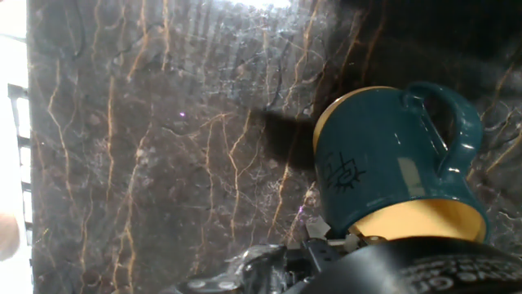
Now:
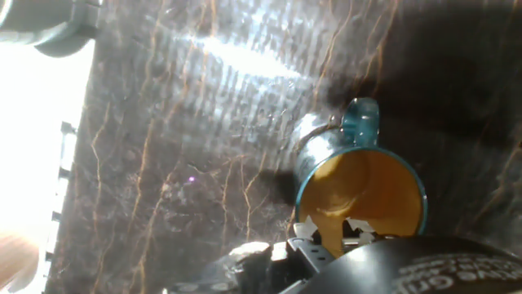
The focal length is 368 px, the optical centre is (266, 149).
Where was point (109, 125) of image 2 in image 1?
[63, 86]
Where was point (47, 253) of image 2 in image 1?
[26, 223]
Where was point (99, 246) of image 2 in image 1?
[78, 214]
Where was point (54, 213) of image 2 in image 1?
[23, 183]
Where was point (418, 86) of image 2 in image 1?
[433, 21]
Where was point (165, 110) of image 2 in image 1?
[125, 66]
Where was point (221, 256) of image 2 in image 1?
[210, 219]
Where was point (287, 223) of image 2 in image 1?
[279, 184]
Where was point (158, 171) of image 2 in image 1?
[129, 135]
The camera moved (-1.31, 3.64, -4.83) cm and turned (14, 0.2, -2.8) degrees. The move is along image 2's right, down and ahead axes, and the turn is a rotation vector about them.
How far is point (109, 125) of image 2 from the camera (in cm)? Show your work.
Same point in image 1: (63, 86)
Lens distortion: small
Corrected for the turn = (63, 86) rotated by (-14, -0.2, 2.8) degrees = (65, 167)
Shift in x = 65 - 109 = -44 px
Pixels from centre = 65 - 266 = -201 px
Depth = (focal length * move right - pixels from centre * move ahead) / shift = (368 * (-1.31) - (-201) * (-4.83)) / (-44) = (-482.08 - 970.83) / (-44) = -1452.91 / (-44) = 33.0 cm
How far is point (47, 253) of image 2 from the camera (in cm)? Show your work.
Same point in image 1: (26, 223)
Lens distortion: small
Corrected for the turn = (26, 223) rotated by (-14, -0.2, 2.8) degrees = (-1, 310)
Shift in y = 310 - 253 = 57 px
Pixels from centre = 310 - 149 = 161 px
Depth = (focal length * move down - pixels from centre * move ahead) / shift = (368 * 3.64 - 161 * (-4.83)) / 57 = (1339.52 - (-777.63)) / 57 = 2117.15 / 57 = 37.1 cm
